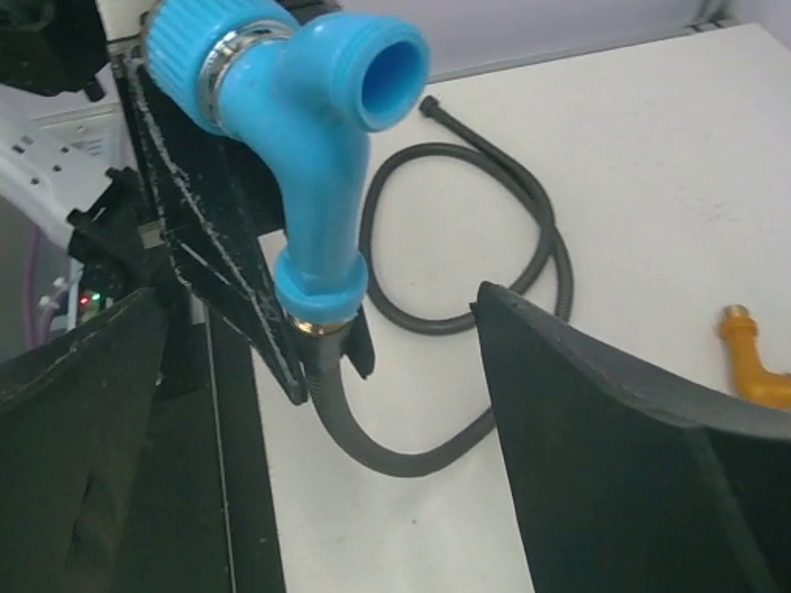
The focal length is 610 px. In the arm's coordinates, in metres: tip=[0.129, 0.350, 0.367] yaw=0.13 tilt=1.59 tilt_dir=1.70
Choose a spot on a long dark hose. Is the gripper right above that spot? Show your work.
Long dark hose: at (326, 386)
Going straight down, the gripper lands at: (361, 584)
Error right in the image: about -0.003 m
Error up in the image: about 0.013 m
Image right, in the arm's axes = (cos(yaw), sin(yaw)) = (cos(0.13), sin(0.13)) = (0.992, 0.130)
Image up, in the arm's axes = (-sin(yaw), cos(yaw)) = (-0.130, 0.992)
Move = error right * image right + error up * image up = -0.003 * (0.992, 0.130) + 0.013 * (-0.130, 0.992) = (-0.005, 0.013) m
Target = tip + move = (0.129, 0.350) + (-0.005, 0.013) = (0.124, 0.363) m
Length of the move = sqrt((-0.005)^2 + 0.013^2) = 0.014 m
Lined up (within 0.02 m)? 0.014 < 0.02, so yes
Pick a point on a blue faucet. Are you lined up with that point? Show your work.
Blue faucet: at (298, 92)
Going straight down, the gripper lands at: (361, 584)
Error right in the image: about 0.000 m
Error up in the image: about 0.015 m
Image right, in the arm's axes = (cos(yaw), sin(yaw)) = (cos(0.13), sin(0.13)) = (0.992, 0.130)
Image up, in the arm's axes = (-sin(yaw), cos(yaw)) = (-0.130, 0.992)
Move = error right * image right + error up * image up = 0.000 * (0.992, 0.130) + 0.015 * (-0.130, 0.992) = (-0.002, 0.015) m
Target = tip + move = (0.129, 0.350) + (-0.002, 0.015) = (0.127, 0.365) m
Length of the move = sqrt((-0.002)^2 + 0.015^2) = 0.015 m
Lined up (within 0.02 m)? 0.015 < 0.02, so yes
